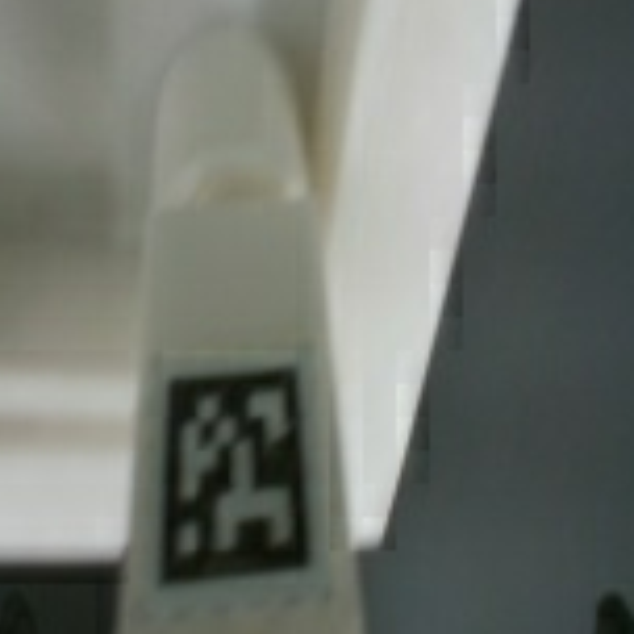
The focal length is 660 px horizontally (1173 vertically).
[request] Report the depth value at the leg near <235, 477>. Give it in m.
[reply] approximately 0.095 metres
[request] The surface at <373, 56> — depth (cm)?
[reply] approximately 11.8 centimetres
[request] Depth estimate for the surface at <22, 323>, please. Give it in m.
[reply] approximately 0.144 metres
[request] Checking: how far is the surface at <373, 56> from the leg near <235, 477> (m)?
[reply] approximately 0.050 metres
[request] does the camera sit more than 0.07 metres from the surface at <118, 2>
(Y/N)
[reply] Y
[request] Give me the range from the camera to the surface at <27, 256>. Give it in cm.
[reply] approximately 15.3 centimetres
